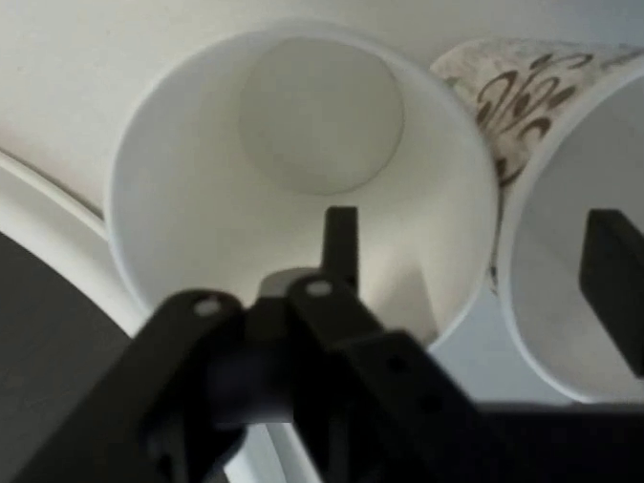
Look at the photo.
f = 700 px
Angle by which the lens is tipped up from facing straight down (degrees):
23°
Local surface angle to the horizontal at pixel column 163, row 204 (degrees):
84°
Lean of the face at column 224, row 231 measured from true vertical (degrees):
4°
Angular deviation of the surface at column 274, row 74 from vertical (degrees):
89°
